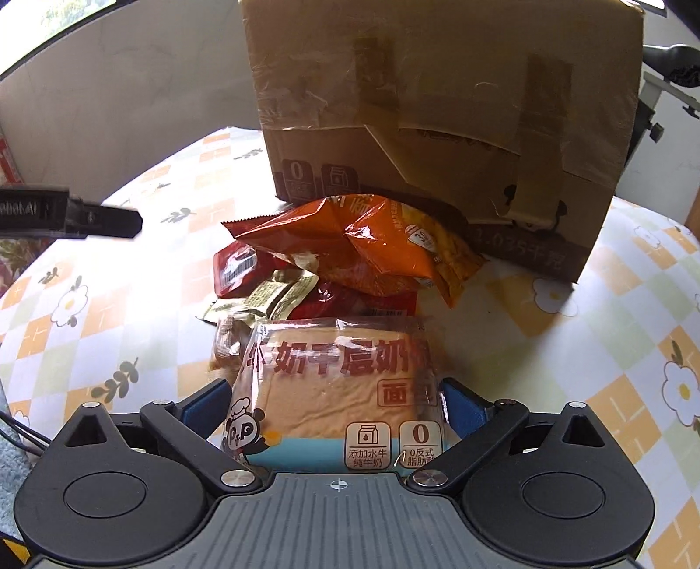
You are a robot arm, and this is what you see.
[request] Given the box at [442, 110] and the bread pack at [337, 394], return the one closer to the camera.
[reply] the bread pack
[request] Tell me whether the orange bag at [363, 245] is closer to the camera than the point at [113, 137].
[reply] yes
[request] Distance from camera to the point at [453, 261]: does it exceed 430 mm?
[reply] no
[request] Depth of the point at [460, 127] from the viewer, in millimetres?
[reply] 183 mm
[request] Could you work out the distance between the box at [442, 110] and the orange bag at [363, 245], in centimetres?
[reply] 11.4 cm
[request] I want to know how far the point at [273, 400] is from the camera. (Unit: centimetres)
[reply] 11.9 cm
